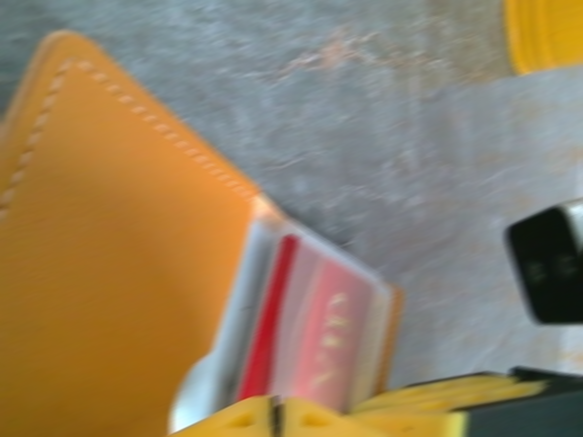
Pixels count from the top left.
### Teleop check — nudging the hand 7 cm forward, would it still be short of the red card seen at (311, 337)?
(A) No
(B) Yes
A

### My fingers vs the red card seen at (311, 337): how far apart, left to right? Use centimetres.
right 1.0 cm

